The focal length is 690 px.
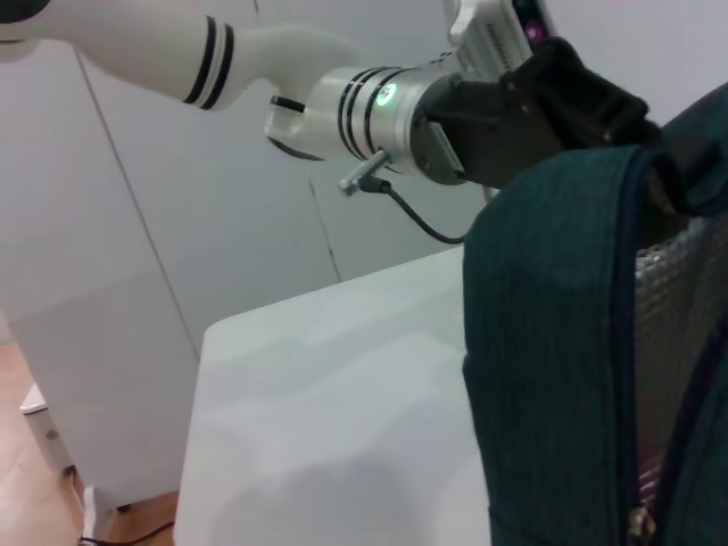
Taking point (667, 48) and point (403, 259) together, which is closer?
point (667, 48)

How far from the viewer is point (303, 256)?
4.997 ft

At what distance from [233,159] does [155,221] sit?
0.219m

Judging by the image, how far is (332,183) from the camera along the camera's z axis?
4.831 feet

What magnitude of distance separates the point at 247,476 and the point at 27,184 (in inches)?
48.35

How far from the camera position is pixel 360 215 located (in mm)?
1498

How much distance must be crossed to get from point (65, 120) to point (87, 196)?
159 mm

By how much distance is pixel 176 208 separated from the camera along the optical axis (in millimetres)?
1479

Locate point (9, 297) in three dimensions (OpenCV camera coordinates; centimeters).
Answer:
(-78.8, 4.8, 151.4)

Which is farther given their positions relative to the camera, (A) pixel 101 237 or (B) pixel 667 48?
(A) pixel 101 237

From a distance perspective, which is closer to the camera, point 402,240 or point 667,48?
point 667,48

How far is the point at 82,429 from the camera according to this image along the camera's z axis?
5.392ft

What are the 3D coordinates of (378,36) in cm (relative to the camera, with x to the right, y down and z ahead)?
(1.3, -47.5, 137.9)

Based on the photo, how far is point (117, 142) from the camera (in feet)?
4.700

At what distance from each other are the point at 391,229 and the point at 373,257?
0.077 meters

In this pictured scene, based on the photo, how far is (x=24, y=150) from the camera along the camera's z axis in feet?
4.676

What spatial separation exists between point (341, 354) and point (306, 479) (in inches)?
6.89

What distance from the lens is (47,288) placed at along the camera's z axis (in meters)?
1.514

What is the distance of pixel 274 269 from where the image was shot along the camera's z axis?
1531 millimetres

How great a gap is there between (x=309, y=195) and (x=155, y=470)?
0.788 metres

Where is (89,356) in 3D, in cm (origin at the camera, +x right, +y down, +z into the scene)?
(-64.1, 18.5, 157.6)
